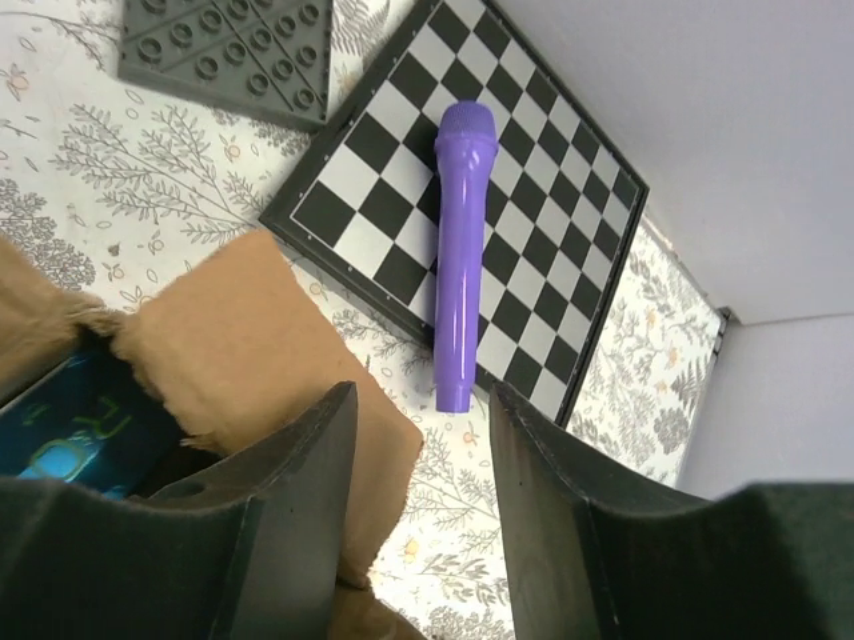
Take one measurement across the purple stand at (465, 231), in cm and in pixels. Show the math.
Real span ≈ 22.9 cm
Endpoints: (464, 411), (466, 102)
Apparent span = √((466 − 464)² + (411 − 102)²) = 309 px
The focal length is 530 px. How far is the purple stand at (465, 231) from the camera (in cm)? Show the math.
Depth = focal length × real span ÷ apparent span = 530 × 22.9 ÷ 309 = 39.3 cm
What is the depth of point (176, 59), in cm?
31.8
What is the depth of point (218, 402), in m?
0.12
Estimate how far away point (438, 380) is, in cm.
38.4
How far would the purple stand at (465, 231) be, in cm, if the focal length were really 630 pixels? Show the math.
Depth = focal length × real span ÷ apparent span = 630 × 22.9 ÷ 309 = 46.7 cm
